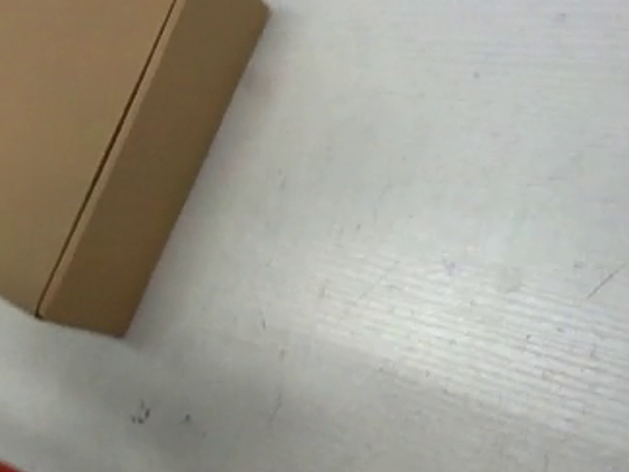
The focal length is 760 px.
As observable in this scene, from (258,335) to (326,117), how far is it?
0.343 ft

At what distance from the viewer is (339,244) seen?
0.338 metres

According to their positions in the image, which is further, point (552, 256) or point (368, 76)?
point (368, 76)

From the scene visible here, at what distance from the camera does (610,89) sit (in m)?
0.306

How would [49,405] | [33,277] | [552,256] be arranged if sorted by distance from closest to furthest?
[552,256]
[33,277]
[49,405]

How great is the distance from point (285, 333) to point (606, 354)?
5.12 inches

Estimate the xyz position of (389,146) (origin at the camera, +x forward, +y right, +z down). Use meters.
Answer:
(0.339, 0.032, -0.039)

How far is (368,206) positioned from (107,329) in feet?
0.457

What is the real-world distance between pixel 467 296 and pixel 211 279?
0.396 feet

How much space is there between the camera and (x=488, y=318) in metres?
0.306

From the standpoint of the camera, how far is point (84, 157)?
32.9 cm

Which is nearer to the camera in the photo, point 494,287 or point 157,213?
point 494,287

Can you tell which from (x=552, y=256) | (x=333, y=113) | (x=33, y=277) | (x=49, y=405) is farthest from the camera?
(x=49, y=405)

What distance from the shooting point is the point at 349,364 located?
1.066 feet

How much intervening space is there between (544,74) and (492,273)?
0.082m

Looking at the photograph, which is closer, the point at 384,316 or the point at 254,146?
the point at 384,316

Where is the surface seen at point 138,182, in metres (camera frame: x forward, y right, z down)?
(0.344, -0.081, -0.024)

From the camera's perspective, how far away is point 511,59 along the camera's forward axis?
1.065 feet

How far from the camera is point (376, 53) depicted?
35.1 centimetres

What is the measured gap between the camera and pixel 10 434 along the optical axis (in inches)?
15.49

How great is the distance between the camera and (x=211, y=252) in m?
0.365

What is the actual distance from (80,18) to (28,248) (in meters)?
0.108

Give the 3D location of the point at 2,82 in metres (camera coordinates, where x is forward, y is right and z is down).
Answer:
(0.358, -0.151, -0.075)
